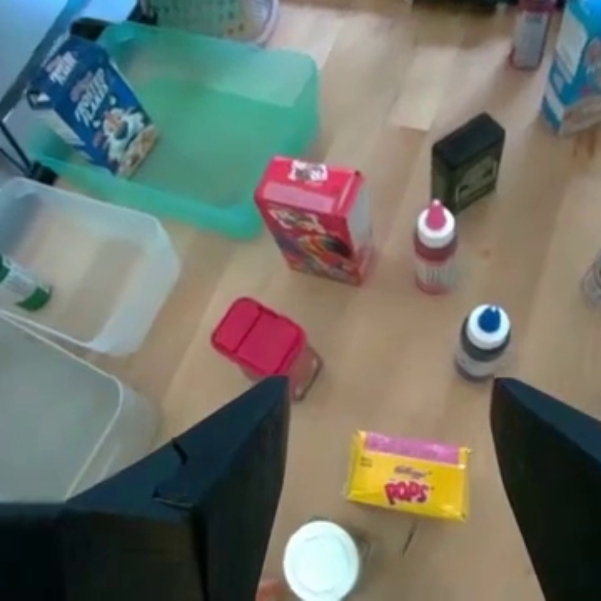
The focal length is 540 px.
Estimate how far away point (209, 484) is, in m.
0.063
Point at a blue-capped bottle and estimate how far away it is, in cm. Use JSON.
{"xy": [483, 339], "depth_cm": 36.0}
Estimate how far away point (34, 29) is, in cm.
207.0
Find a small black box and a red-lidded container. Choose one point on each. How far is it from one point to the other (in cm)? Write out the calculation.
Small black box: at (469, 162), depth ≈ 44.0 cm
Red-lidded container: at (259, 336), depth ≈ 40.1 cm
Difference across the image ≈ 21.6 cm
Depth difference = 44.0 - 40.1 = 3.9 cm
Distance = √(difference across the image² + depth difference²) = √(21.6² + 3.9²) = 21.9 cm
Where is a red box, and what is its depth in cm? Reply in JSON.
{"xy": [316, 216], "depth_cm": 39.7}
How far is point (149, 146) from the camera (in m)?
0.589
